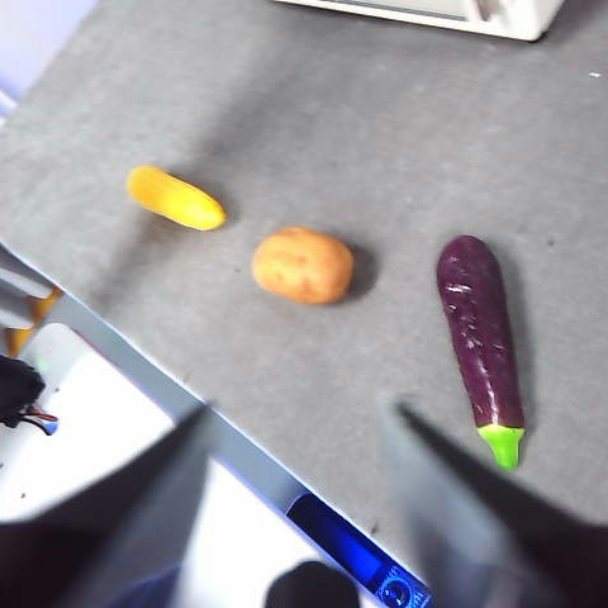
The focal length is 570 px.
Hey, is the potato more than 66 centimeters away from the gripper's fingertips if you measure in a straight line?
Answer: No.
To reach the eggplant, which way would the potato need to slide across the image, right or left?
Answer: right
